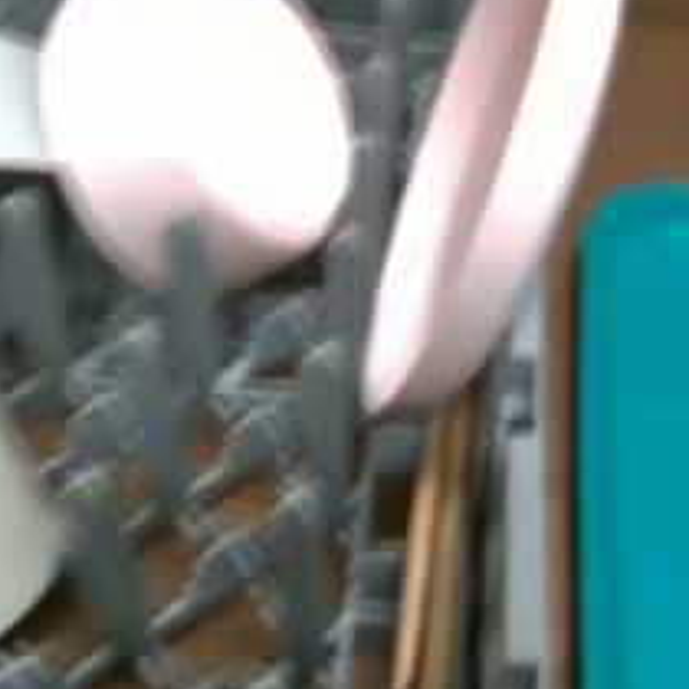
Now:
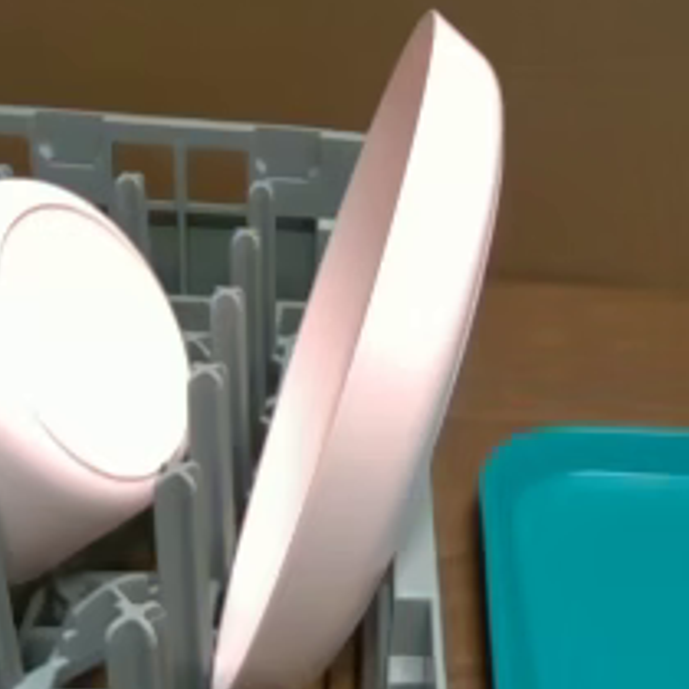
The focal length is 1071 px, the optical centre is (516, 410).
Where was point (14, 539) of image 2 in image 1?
[217, 272]
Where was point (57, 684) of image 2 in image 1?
[246, 379]
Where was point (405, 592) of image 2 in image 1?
[518, 343]
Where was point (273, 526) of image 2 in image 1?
[412, 269]
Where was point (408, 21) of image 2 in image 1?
out of view
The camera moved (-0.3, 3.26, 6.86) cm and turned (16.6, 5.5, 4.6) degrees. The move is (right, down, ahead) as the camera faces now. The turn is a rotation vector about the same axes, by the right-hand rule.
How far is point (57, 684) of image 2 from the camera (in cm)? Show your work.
Same point in image 1: (246, 379)
Lens distortion: small
Without the rotation = (246, 379) rotated by (-16.6, -5.5, -4.6) degrees = (132, 728)
Parallax in x = 132 - 57 = 75 px
Pixels from centre = 132 - 516 = -384 px
Depth = (focal length × move right - pixels from centre × move ahead) / parallax = (1071 × (-0.3) - (-384) × 6.86) / 75 = (-321.3 - (-2634.24)) / 75 = 2312.94 / 75 = 30.8 cm
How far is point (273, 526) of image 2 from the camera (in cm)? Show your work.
Same point in image 1: (412, 269)
Lens distortion: small
Without the rotation = (412, 269) rotated by (-16.6, -5.5, -4.6) degrees = (307, 595)
Parallax in y = 595 - 526 = 69 px
Pixels from centre = 595 - 410 = 185 px
Depth = (focal length × move down - pixels from centre × move ahead) / parallax = (1071 × 3.26 - 185 × 6.86) / 69 = (3491.46 - 1269.1) / 69 = 2222.36 / 69 = 32.2 cm
